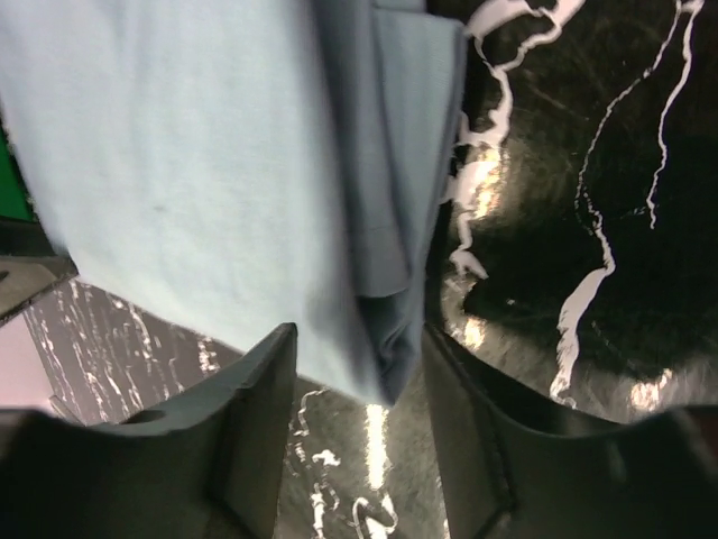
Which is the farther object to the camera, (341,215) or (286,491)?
(286,491)

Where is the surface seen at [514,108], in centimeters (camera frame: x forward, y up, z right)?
(12.1, 4.6, 4.2)

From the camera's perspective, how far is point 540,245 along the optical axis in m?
0.130

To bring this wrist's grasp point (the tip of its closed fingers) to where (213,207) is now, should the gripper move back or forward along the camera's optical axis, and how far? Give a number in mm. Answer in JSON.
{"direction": "forward", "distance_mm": 19}

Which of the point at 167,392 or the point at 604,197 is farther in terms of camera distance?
the point at 167,392

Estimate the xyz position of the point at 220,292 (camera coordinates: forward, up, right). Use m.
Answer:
(0.186, -0.008, -0.061)

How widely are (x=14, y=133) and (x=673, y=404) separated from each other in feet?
1.137

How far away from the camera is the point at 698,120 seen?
0.098 meters

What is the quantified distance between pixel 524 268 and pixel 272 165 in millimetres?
87

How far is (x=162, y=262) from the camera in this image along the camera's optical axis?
20.5 cm

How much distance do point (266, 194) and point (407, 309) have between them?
6.3 cm

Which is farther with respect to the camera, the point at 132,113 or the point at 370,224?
the point at 132,113

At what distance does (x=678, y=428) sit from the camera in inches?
1.32

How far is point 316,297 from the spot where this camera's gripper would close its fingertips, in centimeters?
1.8

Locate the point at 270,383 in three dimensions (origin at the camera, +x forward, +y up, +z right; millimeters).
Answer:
(105, -26, -22)

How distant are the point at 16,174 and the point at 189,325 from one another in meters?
0.358

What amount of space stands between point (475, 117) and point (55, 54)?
0.213 meters

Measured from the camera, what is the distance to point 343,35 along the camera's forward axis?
0.417 ft

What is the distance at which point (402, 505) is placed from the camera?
219mm

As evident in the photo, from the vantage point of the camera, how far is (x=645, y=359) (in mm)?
122

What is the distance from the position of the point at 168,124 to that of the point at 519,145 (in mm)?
132

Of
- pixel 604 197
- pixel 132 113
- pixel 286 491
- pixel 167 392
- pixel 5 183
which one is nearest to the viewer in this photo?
pixel 604 197

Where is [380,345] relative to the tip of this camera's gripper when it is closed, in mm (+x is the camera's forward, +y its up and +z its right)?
(10, -6, 8)

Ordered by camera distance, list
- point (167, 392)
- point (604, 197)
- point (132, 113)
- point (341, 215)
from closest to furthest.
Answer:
point (604, 197), point (341, 215), point (132, 113), point (167, 392)

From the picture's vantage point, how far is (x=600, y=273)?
0.400 feet

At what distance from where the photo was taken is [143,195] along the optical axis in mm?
200

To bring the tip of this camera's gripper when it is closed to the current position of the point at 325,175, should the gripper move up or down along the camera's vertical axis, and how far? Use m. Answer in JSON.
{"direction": "up", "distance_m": 0.049}
